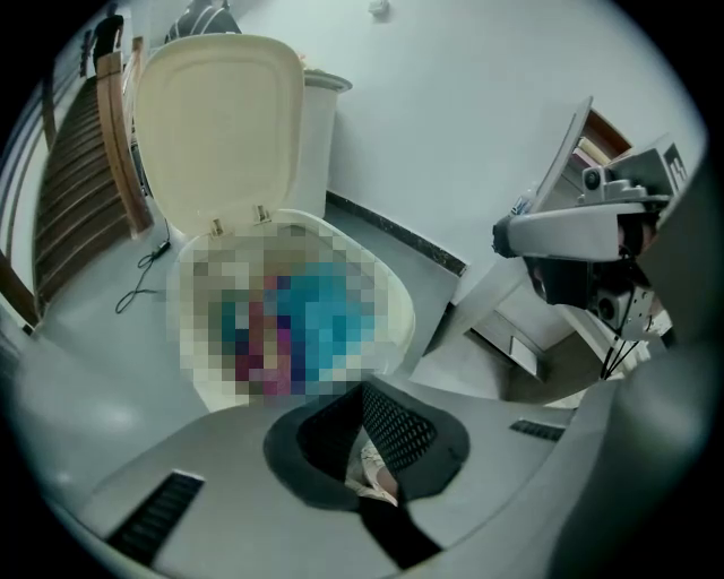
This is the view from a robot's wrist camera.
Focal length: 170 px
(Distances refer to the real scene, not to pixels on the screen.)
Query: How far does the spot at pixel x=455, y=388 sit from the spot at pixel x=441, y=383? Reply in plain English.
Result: Roughly 9.3 cm in a straight line.
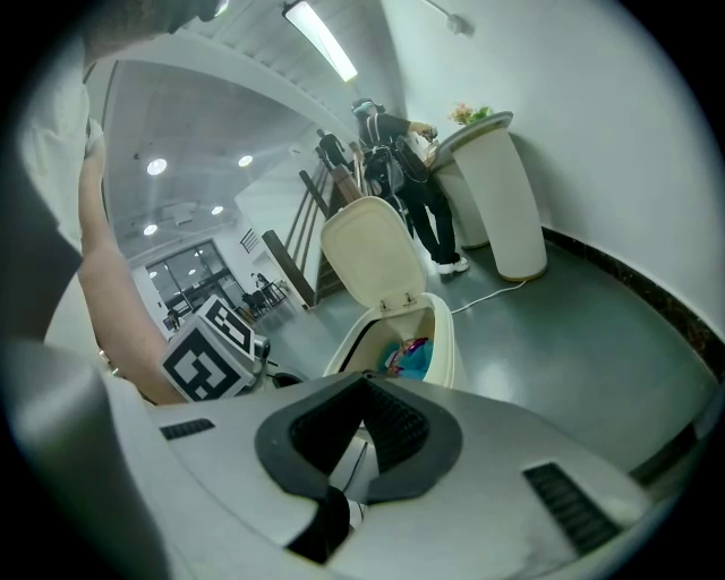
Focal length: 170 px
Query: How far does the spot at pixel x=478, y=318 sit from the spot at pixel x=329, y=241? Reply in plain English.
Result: Roughly 77.7 cm in a straight line.
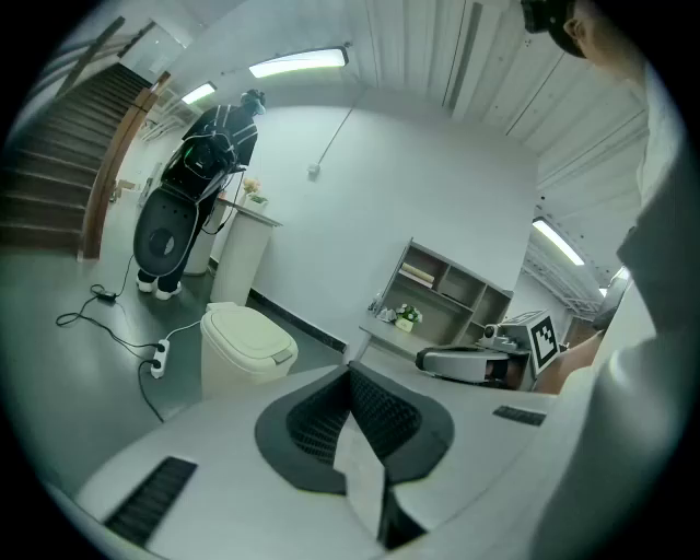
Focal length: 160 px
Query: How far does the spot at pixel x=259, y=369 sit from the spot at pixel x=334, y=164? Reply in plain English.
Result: Roughly 163.6 cm in a straight line.
